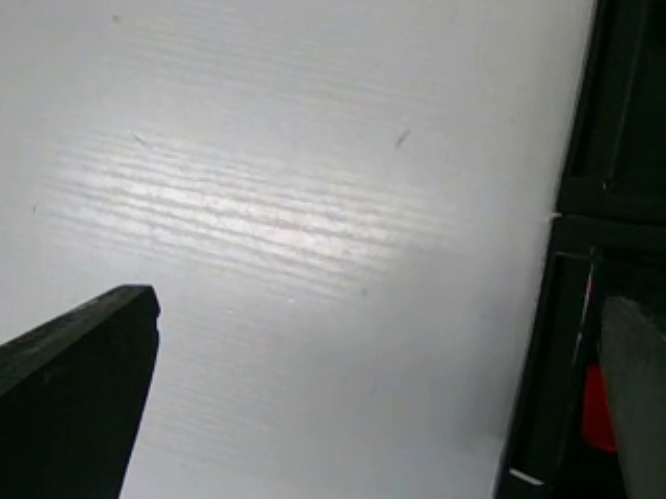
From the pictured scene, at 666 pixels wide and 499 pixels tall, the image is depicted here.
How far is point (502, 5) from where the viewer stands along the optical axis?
36.3 centimetres

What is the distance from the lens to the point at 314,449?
365 millimetres

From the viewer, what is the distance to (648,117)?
356mm

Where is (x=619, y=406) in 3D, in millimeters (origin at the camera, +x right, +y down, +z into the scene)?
(47, 26, 133)

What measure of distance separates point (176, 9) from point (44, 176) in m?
0.096

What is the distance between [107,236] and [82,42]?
89mm

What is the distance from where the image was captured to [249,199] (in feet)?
1.216

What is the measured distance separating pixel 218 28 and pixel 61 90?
76mm

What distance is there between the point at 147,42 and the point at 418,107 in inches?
4.98

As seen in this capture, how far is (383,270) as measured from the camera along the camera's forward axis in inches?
14.36

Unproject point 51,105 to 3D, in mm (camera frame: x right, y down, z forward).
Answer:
(-126, -65, 380)

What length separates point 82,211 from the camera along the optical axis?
377mm

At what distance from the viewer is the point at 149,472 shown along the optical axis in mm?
372

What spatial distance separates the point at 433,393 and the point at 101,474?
0.810 feet

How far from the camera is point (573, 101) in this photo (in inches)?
14.15

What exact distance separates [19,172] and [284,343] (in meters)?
0.142

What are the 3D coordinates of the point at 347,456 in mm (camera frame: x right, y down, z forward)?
(7, 90, 364)

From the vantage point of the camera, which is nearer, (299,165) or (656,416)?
(656,416)

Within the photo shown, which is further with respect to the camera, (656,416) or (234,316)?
(234,316)

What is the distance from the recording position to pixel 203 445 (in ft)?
1.213

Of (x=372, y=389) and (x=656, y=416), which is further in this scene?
(x=372, y=389)
